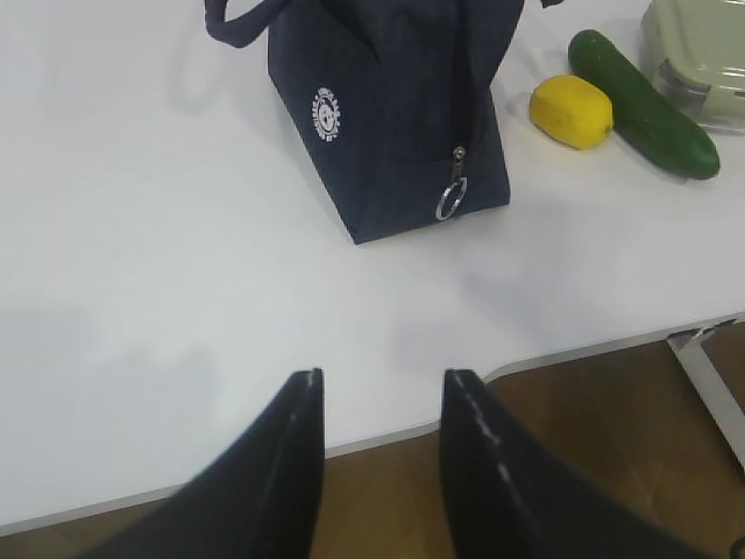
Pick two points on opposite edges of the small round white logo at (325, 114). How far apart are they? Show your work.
Actual size ≈ 3.4 cm
Edges: (323, 87), (329, 142)
Size in the image = √((329 − 323)² + (142 − 87)²) = 55 px
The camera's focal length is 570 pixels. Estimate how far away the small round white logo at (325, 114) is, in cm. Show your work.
Depth = focal length × actual size ÷ size in the image = 570 × 3.4 ÷ 55 = 35.2 cm
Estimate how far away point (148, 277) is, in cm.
36.7
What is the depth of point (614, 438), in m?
1.073
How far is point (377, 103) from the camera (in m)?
0.318
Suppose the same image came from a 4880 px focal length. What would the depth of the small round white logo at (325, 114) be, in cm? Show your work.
Depth = focal length × actual size ÷ size in the image = 4880 × 3.4 ÷ 55 = 301.7 cm
